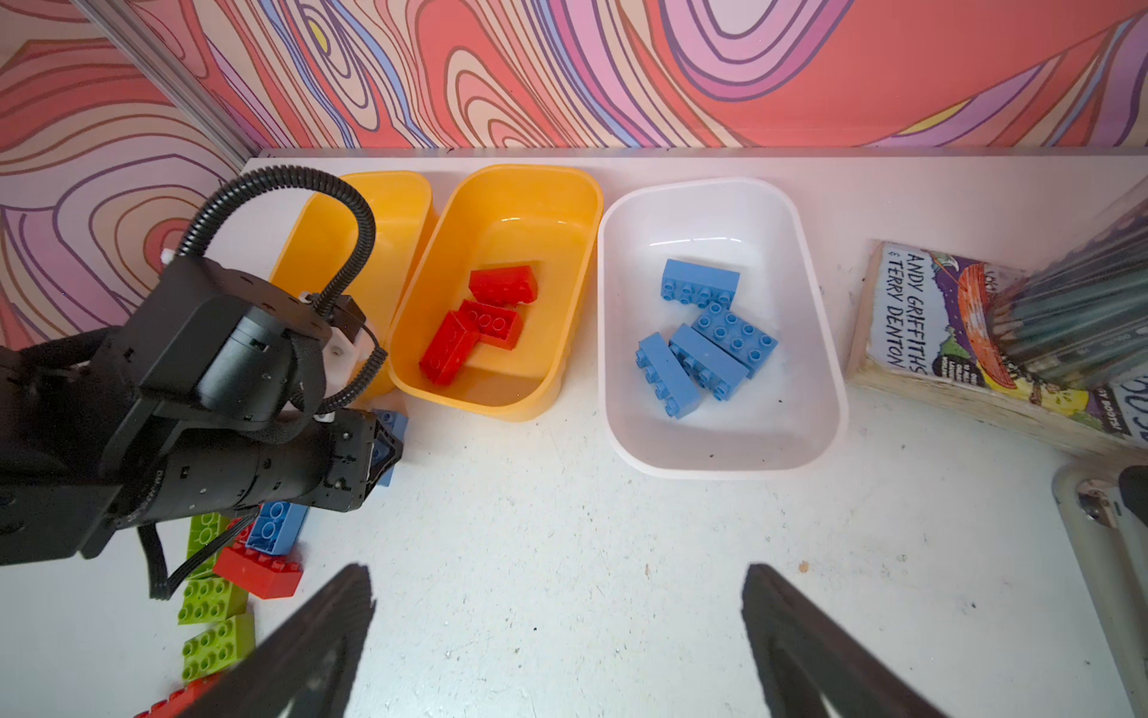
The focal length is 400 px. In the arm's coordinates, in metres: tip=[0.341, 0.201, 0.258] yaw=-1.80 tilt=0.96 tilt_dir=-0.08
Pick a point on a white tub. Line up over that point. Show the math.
White tub: pixel (776, 404)
Spot straight below the gripper: (614, 582)
Gap right in the image ~ 0.144 m
Gap up in the image ~ 0.120 m
Image right, in the arm's axes = (cos(yaw), sin(yaw)) = (cos(-1.80), sin(-1.80)) = (-0.227, -0.974)
Image up, in the arm's axes = (-sin(yaw), cos(yaw)) = (0.974, -0.227)
Move = gap right * image right + gap up * image up = 0.144 * (-0.227, -0.974) + 0.120 * (0.974, -0.227) = (0.084, -0.167) m
New position = tip + move = (0.341, 0.201) + (0.084, -0.167) = (0.425, 0.034) m
Length of the move = sqrt(0.084**2 + (-0.167)**2) = 0.187 m
Lined up before moving (within 0.02 m)? 0.187 >= 0.02, so no
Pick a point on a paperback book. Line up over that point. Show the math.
Paperback book: pixel (919, 323)
Spot straight below the gripper: (614, 582)
Gap right in the image ~ 0.252 m
Gap up in the image ~ 0.165 m
Image right, in the arm's axes = (cos(yaw), sin(yaw)) = (cos(-1.80), sin(-1.80)) = (-0.227, -0.974)
Image up, in the arm's axes = (-sin(yaw), cos(yaw)) = (0.974, -0.227)
Move = gap right * image right + gap up * image up = 0.252 * (-0.227, -0.974) + 0.165 * (0.974, -0.227) = (0.104, -0.283) m
New position = tip + move = (0.341, 0.201) + (0.104, -0.283) = (0.445, -0.082) m
Length of the move = sqrt(0.104**2 + (-0.283)**2) = 0.302 m
Lined up before moving (within 0.02 m)? 0.302 >= 0.02, so no
